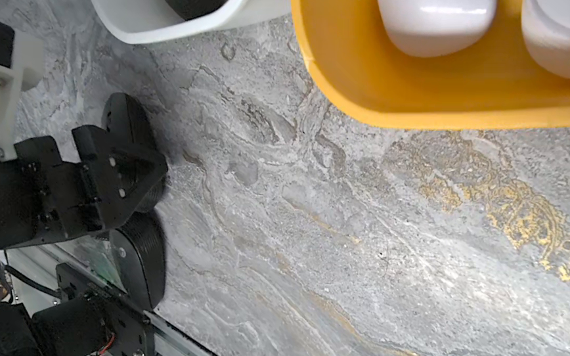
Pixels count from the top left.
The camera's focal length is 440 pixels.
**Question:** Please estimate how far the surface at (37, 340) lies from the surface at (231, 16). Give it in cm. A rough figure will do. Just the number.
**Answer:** 39

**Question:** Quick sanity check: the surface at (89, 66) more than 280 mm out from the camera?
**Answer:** Yes.

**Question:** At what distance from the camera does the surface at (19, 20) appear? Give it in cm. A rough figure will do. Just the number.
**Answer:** 53

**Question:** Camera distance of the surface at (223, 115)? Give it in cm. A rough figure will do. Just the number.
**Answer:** 34

